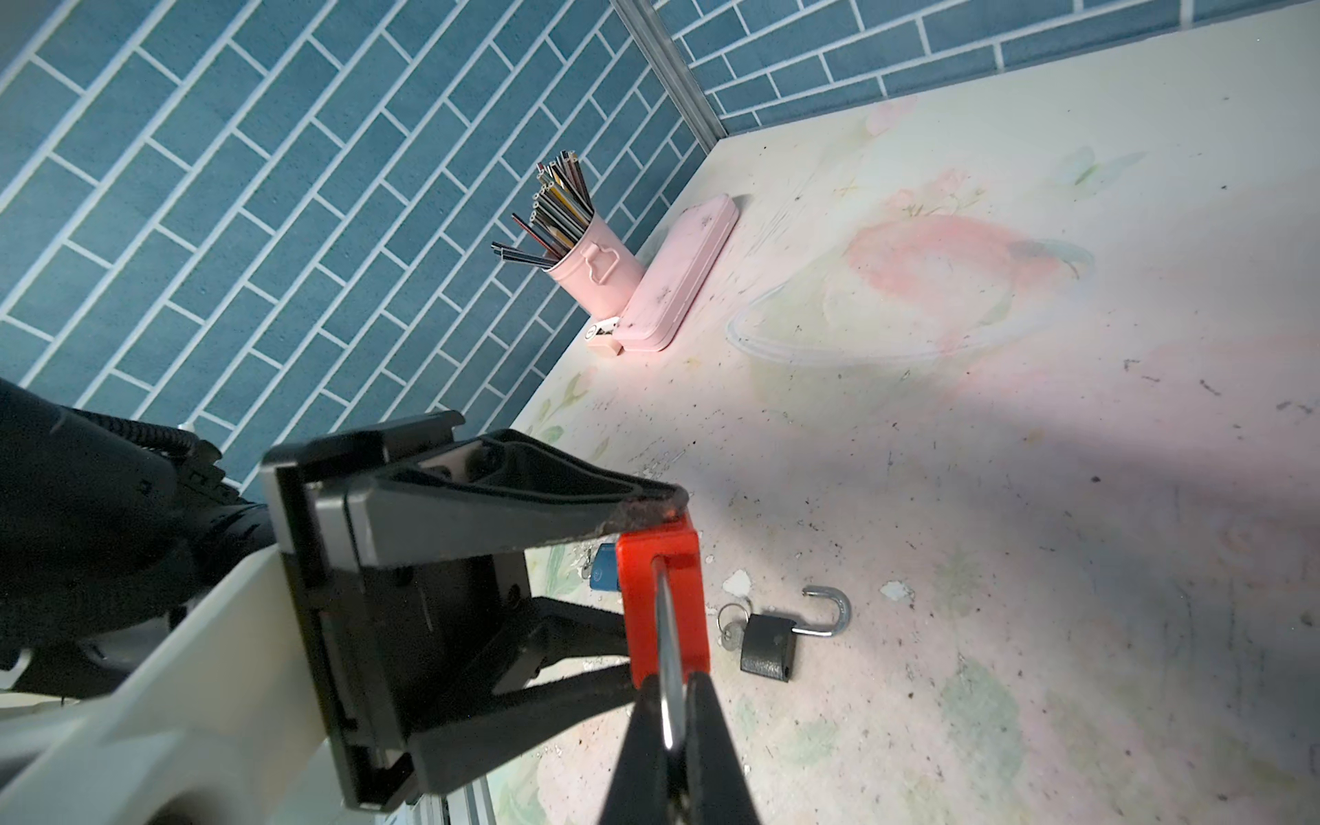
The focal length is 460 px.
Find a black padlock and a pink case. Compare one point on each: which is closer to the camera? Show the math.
Black padlock: pixel (767, 634), depth ≈ 27.6 cm
Pink case: pixel (689, 250), depth ≈ 54.0 cm
Comparison: 27.6 < 54.0
Closer: black padlock
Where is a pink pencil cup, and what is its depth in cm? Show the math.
Pixel: (598, 270)
Edge pixels: (575, 298), (625, 246)
Size in pixels = √((625 - 575)² + (298 - 246)²) = 72 px
Actual size ≈ 8.6 cm
Depth = focal length · actual size / size in pixels = 460 · 8.6 / 72 = 54.9 cm
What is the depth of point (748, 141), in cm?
65.5
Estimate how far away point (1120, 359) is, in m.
0.241
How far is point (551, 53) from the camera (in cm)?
63.2
